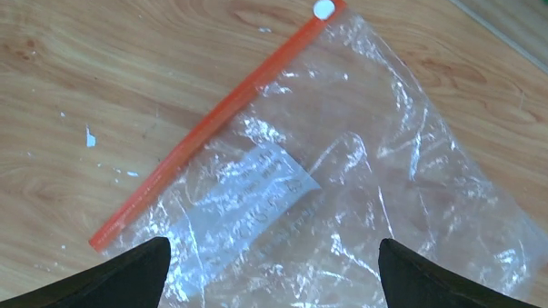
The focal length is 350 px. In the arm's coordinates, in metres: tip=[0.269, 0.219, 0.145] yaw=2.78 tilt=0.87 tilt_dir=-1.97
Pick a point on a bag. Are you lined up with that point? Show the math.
Bag: at (328, 156)
Where the gripper would land, going straight down: (273, 227)
Offset right in the picture: about 0.042 m
Offset up in the picture: about 0.055 m
Picture right, in the arm's axes = (cos(yaw), sin(yaw)) = (cos(2.78), sin(2.78)) = (-0.935, 0.354)
Picture up, in the arm's axes = (-sin(yaw), cos(yaw)) = (-0.354, -0.935)
Move = offset right * picture right + offset up * picture up = 0.042 * (-0.935, 0.354) + 0.055 * (-0.354, -0.935) = (-0.059, -0.037) m
Target = tip + move = (0.269, 0.219) + (-0.059, -0.037) = (0.210, 0.182) m
Length of the move = sqrt((-0.059)^2 + (-0.037)^2) = 0.070 m
Lined up (within 0.02 m)? 0.070 >= 0.02, so no
